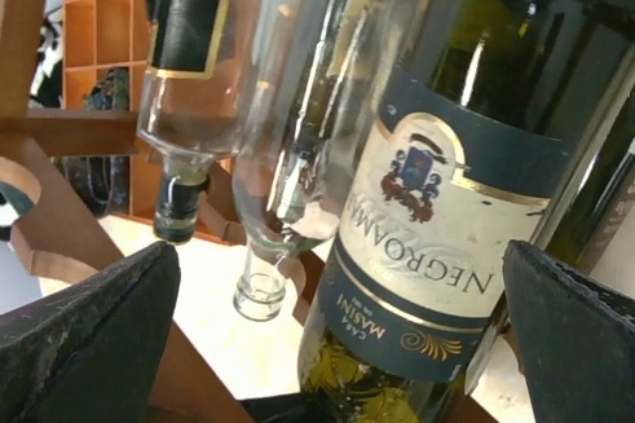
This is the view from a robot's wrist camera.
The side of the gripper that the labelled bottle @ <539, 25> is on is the right.
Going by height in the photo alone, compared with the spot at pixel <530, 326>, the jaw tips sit higher.
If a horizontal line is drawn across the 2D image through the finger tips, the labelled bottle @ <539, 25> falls above it.
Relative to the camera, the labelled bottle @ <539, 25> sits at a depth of 6.1 in.
